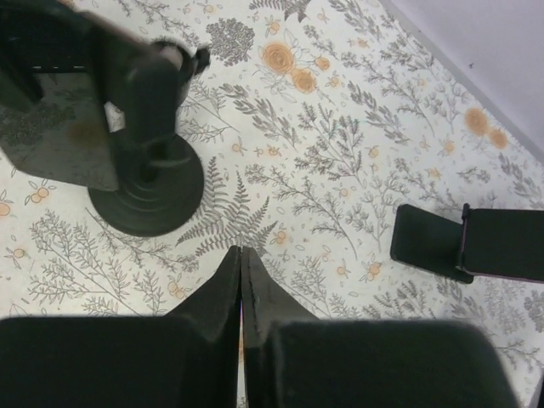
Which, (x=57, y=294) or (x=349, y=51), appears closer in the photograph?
(x=57, y=294)

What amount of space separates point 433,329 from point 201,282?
344mm

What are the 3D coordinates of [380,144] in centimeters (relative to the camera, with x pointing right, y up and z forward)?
(13.2, 7.3, 46.4)

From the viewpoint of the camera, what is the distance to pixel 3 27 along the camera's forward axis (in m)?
0.13

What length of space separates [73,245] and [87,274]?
1.17 inches

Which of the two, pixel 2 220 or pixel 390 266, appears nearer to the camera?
pixel 2 220

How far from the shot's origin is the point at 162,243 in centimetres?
35.5

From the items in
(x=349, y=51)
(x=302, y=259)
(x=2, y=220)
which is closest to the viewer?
(x=2, y=220)

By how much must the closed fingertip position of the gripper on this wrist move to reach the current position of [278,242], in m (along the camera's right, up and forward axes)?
(0.018, -0.021, 0.247)

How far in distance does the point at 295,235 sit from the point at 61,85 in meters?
0.29

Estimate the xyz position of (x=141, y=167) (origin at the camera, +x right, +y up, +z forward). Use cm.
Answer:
(-12.3, 3.5, 33.8)

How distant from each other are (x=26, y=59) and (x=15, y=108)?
0.088ft

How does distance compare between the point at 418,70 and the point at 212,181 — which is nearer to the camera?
the point at 212,181

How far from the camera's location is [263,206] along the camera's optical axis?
397 millimetres

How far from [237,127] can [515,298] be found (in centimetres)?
41.1

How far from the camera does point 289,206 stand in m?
0.41

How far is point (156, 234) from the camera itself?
1.153 feet

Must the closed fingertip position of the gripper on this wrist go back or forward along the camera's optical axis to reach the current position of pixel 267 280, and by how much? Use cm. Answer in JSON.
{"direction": "back", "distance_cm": 4.6}

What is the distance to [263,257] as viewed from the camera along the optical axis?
38.7 centimetres

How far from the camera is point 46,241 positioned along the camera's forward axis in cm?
32.1

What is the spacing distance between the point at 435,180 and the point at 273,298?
1.465ft

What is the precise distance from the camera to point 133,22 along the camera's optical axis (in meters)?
0.39

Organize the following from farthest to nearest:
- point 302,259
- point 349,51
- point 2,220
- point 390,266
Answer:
point 349,51
point 390,266
point 302,259
point 2,220

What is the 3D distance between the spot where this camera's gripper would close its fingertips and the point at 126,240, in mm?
235

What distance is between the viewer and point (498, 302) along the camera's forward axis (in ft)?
1.56

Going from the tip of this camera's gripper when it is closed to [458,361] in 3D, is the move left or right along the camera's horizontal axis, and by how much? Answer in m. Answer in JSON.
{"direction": "right", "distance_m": 0.028}

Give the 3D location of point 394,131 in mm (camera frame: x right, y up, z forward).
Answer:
(153, 91, 475)
